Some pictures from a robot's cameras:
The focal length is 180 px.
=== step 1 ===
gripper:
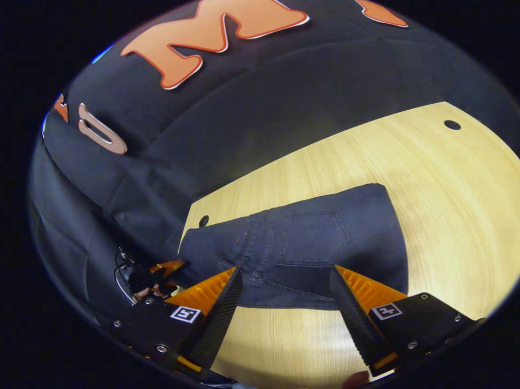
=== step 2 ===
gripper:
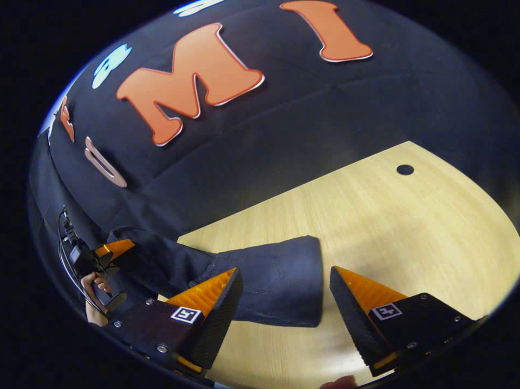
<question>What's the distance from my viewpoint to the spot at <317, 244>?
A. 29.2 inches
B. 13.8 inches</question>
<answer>B</answer>
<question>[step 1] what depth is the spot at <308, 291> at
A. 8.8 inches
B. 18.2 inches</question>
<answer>A</answer>
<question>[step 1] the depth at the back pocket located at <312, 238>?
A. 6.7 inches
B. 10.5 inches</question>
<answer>B</answer>
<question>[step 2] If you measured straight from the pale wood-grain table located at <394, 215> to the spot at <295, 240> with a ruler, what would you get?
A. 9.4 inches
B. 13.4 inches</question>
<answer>A</answer>
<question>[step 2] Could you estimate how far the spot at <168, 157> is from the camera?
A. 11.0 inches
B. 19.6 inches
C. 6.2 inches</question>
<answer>B</answer>
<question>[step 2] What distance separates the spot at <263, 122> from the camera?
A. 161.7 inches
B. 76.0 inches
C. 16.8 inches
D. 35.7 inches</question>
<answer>C</answer>
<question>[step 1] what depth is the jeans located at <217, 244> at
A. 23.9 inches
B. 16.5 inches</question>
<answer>B</answer>
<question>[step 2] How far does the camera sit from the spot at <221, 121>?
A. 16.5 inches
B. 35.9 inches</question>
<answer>A</answer>
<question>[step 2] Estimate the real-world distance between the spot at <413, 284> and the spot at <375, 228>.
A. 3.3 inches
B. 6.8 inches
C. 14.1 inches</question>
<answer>B</answer>
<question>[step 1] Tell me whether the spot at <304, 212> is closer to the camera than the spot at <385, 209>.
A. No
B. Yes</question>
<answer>A</answer>
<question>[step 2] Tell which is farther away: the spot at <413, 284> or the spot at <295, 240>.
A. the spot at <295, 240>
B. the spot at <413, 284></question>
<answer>A</answer>
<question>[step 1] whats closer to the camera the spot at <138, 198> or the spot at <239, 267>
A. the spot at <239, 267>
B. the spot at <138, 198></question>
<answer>A</answer>
